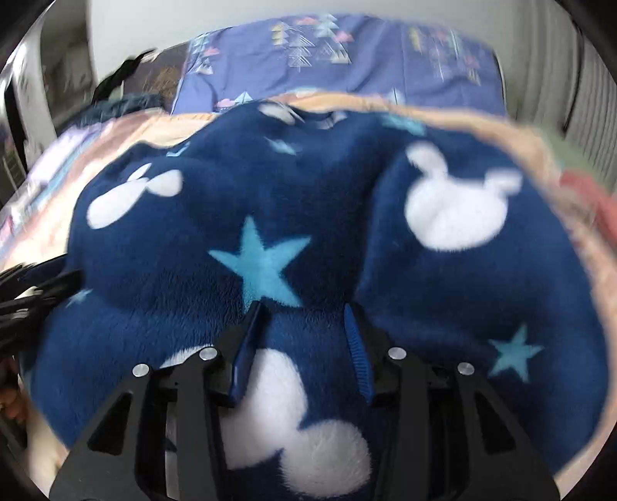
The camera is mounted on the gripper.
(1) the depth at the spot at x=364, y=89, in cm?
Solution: 74.2 centimetres
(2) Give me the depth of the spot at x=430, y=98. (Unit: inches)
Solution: 27.7 inches
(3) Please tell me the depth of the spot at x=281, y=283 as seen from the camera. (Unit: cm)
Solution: 11.2 centimetres
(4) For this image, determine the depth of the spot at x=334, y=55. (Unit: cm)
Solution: 70.2 centimetres
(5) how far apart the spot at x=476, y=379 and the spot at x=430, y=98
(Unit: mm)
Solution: 1018 millimetres
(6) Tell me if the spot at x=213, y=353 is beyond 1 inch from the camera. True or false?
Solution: true
